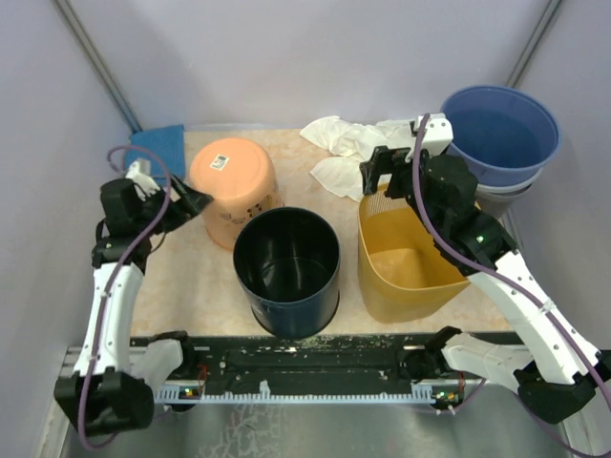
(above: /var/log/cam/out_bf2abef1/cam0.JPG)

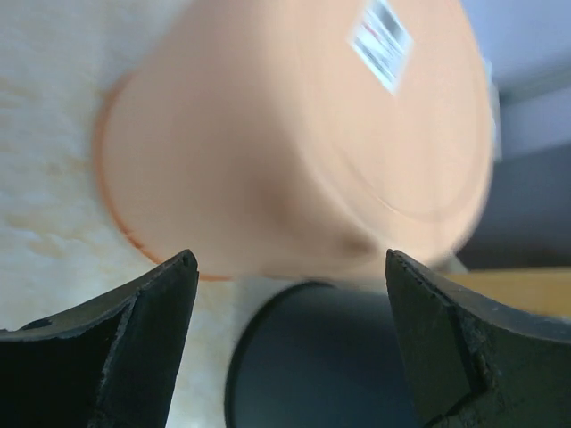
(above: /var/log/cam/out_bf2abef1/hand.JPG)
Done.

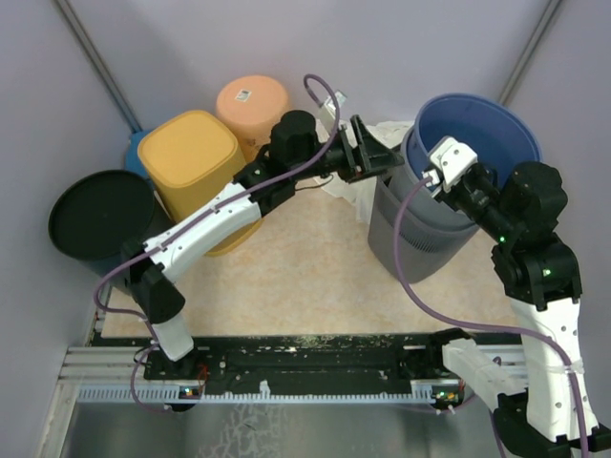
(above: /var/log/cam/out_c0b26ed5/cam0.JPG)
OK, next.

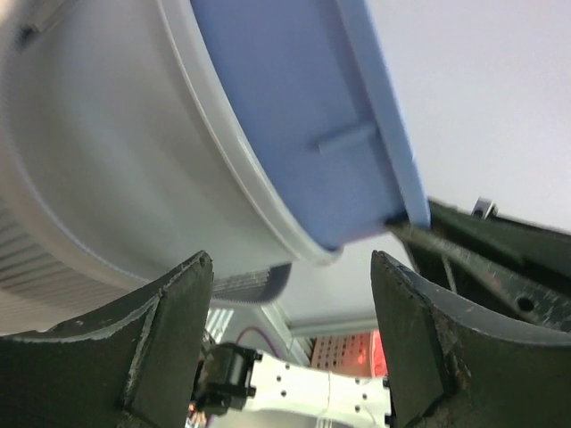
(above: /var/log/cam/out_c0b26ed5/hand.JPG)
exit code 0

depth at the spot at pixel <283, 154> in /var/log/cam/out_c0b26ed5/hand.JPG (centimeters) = 15.7
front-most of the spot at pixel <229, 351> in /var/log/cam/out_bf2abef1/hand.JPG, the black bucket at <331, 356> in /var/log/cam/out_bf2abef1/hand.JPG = black bucket at <331, 356> in /var/log/cam/out_bf2abef1/hand.JPG
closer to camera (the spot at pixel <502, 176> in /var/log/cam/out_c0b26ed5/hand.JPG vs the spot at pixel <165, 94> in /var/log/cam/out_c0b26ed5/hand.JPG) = spot at pixel <165, 94> in /var/log/cam/out_c0b26ed5/hand.JPG
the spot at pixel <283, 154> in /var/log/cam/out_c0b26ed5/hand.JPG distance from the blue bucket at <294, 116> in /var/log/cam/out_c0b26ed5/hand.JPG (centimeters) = 1.8
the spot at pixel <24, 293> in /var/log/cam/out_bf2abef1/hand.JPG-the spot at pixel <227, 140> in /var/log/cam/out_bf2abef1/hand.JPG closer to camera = spot at pixel <227, 140> in /var/log/cam/out_bf2abef1/hand.JPG
